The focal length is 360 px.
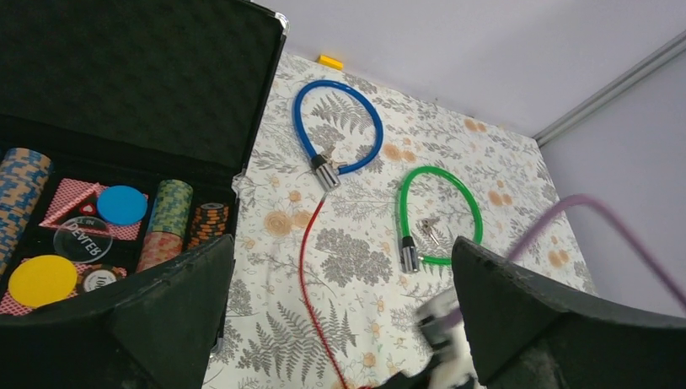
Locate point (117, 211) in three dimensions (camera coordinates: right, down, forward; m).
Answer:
(-0.250, 0.019, 0.400)

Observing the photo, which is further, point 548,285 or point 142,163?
point 142,163

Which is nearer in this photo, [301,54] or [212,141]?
[212,141]

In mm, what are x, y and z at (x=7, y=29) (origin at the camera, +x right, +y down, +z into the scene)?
(-319, -157, 346)

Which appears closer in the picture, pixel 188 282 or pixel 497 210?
pixel 188 282

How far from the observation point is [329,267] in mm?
516

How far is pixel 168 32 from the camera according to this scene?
37.9cm

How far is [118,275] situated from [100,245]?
40mm

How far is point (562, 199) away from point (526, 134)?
201 millimetres

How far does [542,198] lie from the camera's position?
33.96 inches

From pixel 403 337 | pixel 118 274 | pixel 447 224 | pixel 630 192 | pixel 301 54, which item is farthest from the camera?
pixel 630 192

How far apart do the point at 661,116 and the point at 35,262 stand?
108.2 centimetres

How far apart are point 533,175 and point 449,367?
780 millimetres

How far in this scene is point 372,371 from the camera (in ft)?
1.54

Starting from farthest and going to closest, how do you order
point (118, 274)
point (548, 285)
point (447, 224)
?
point (447, 224), point (118, 274), point (548, 285)

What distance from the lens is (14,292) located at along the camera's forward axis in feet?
1.07

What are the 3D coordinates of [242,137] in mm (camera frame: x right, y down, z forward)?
(-126, -72, 456)

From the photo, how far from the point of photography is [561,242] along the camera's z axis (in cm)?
81.2

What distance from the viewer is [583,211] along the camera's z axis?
871mm

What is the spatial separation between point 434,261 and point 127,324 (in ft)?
1.86

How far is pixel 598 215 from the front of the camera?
838mm

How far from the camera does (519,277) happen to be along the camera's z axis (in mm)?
96

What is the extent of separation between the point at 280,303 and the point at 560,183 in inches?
32.46
